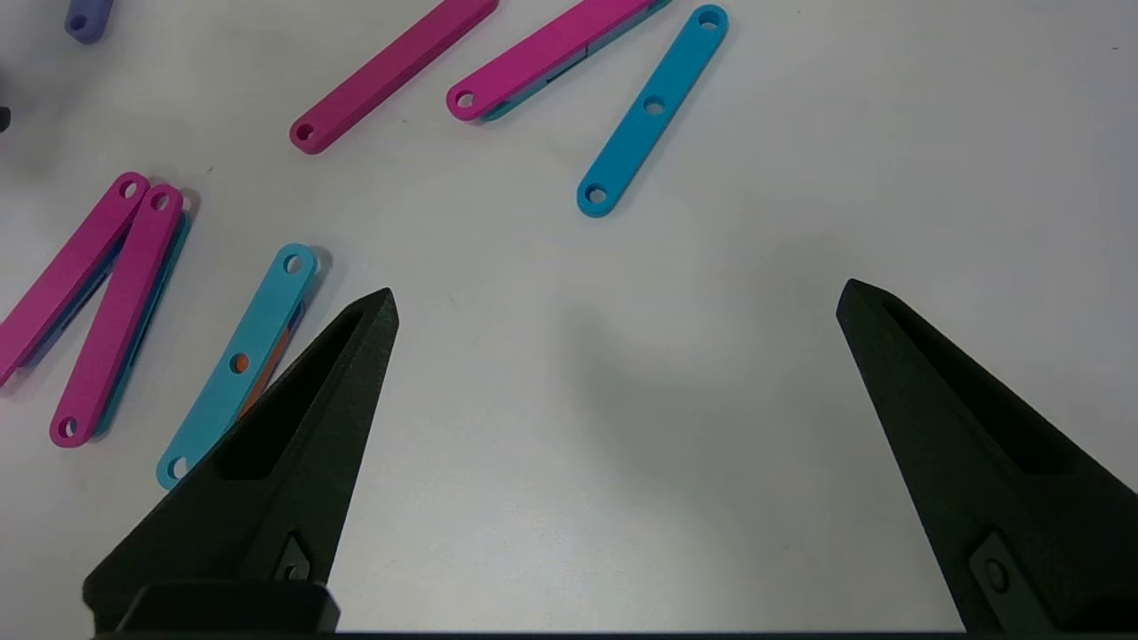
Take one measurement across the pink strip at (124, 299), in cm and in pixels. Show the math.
Real span: about 12.9 cm
Opposite edges: (65, 447), (171, 186)
Span in the image = sqrt((171 - 65)^2 + (447 - 186)^2) = 282 px
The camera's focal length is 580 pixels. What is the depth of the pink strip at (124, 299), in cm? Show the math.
Distance from the camera = focal length * real span / span in the image = 580 * 12.9 / 282 = 26.5 cm
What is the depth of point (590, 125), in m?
0.274
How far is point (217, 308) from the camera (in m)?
0.275
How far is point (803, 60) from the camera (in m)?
0.268
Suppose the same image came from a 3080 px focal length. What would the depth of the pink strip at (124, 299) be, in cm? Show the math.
Distance from the camera = focal length * real span / span in the image = 3080 * 12.9 / 282 = 140.9 cm
